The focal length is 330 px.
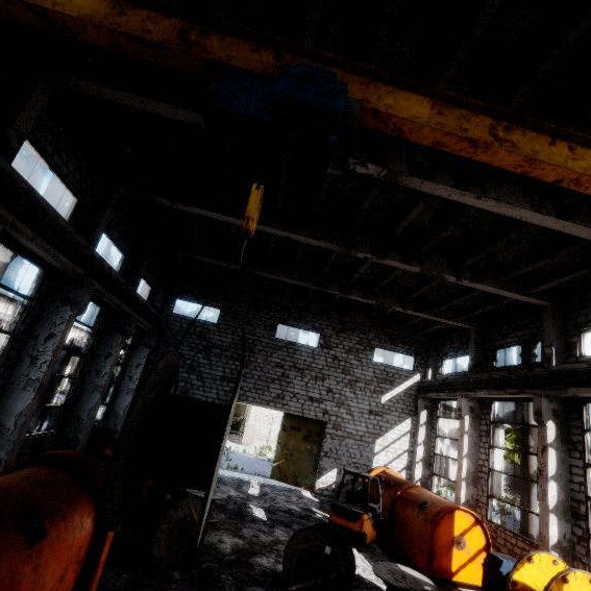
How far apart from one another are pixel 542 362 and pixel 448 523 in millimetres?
7413

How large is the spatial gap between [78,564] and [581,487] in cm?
1411

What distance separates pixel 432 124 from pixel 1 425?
1263 centimetres

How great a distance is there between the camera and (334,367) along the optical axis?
20478 mm

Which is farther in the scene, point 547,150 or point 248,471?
point 248,471

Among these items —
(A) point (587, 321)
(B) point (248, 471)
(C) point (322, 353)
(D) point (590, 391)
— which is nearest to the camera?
(D) point (590, 391)

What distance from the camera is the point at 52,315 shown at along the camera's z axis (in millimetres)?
10304

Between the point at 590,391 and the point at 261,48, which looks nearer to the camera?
the point at 261,48

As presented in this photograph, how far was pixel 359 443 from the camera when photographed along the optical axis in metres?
19.4

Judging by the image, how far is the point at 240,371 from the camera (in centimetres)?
313

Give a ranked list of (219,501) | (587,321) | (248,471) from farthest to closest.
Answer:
1. (248,471)
2. (219,501)
3. (587,321)

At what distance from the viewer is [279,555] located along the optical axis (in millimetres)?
9697

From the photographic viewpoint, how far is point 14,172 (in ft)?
22.7

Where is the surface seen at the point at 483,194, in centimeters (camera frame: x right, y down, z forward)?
(479, -257, 855)

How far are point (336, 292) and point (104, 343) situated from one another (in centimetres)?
1093

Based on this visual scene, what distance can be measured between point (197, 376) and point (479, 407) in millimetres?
15033

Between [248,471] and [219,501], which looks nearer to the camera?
[219,501]

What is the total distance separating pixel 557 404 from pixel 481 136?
11561 millimetres

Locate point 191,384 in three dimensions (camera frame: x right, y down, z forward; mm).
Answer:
(-5963, 5094, 18985)

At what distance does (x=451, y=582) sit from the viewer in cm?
1023

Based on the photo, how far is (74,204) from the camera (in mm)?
10859

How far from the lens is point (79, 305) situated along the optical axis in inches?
413

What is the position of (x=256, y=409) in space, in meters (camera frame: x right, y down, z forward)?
(-4.29, 12.67, 36.78)
